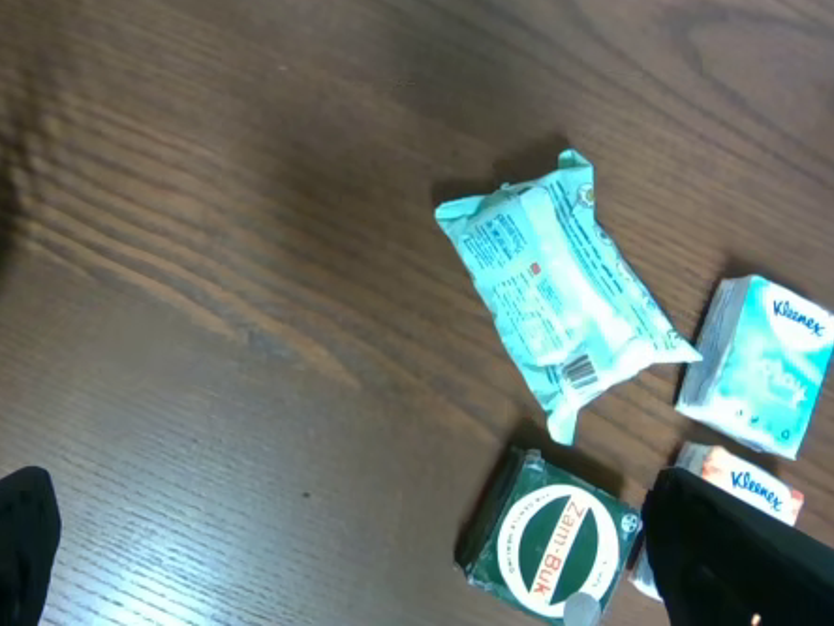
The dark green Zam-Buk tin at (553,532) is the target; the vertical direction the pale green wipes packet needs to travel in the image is down.
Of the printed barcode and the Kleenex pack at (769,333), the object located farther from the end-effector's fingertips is the Kleenex pack.
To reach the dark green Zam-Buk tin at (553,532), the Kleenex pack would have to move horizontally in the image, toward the left.
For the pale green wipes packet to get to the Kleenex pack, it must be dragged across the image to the right.
